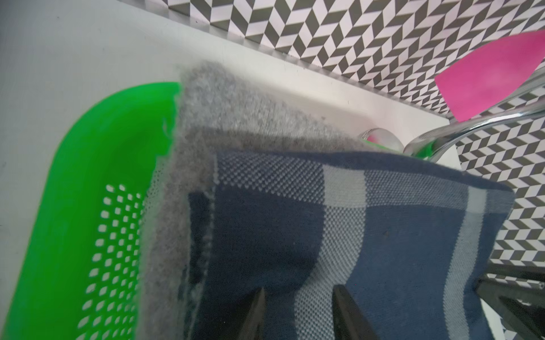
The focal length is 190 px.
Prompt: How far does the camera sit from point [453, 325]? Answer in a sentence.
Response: In camera coordinates, point [453, 325] has a depth of 6.7 in.

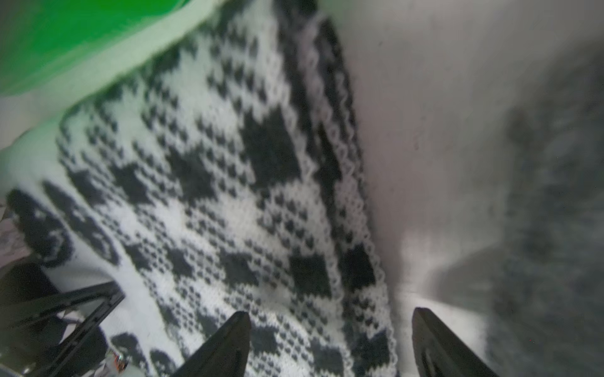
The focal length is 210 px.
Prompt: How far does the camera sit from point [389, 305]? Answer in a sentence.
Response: In camera coordinates, point [389, 305] has a depth of 4.1 in.

